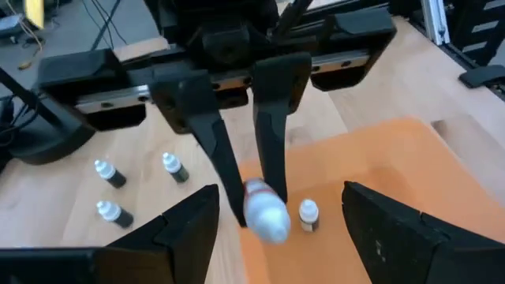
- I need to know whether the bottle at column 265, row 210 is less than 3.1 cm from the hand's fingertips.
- yes
